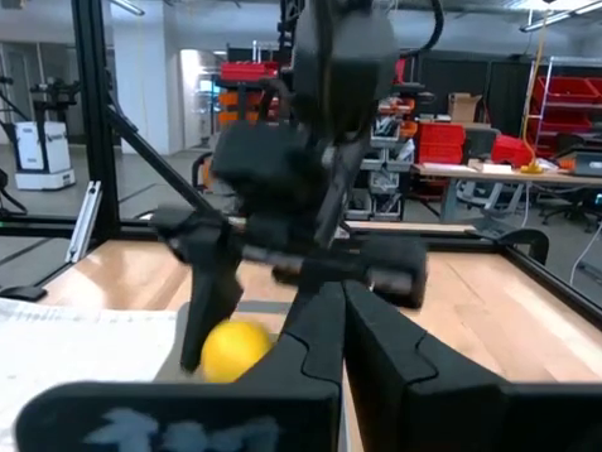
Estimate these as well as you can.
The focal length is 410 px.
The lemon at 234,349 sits 0.229 m from the camera.
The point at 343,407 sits 0.362 m from the camera.
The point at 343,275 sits 0.230 m from the camera.
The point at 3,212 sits 0.740 m from the camera.
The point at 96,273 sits 0.588 m from the camera.
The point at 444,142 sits 2.264 m from the camera.
